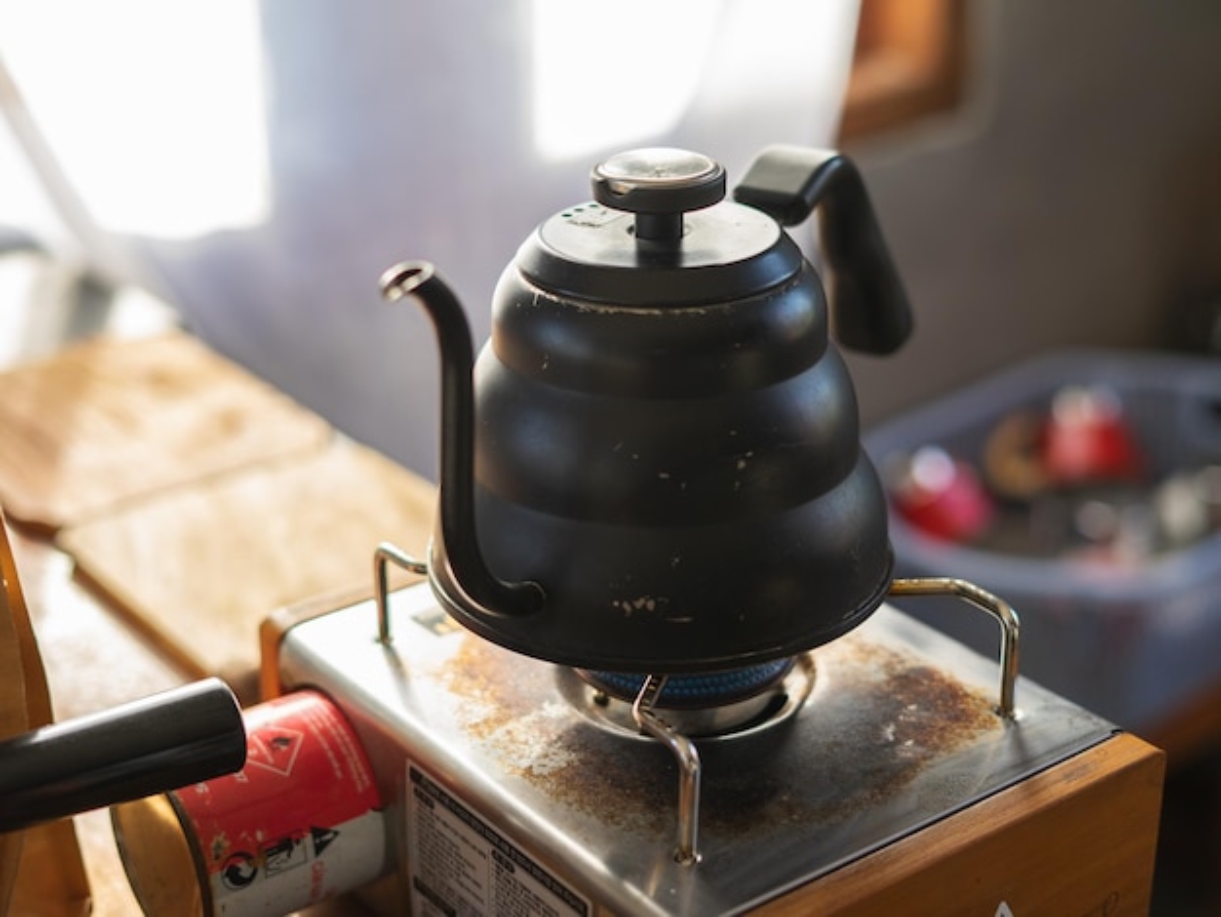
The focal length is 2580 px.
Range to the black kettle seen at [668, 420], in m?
0.865 m.

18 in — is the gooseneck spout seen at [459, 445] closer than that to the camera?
No.

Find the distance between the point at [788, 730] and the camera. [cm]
96.5 cm.

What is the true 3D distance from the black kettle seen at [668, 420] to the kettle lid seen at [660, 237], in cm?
6.6 cm.

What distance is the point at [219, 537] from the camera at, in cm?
131.2 cm.

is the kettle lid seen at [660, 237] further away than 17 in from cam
Yes.

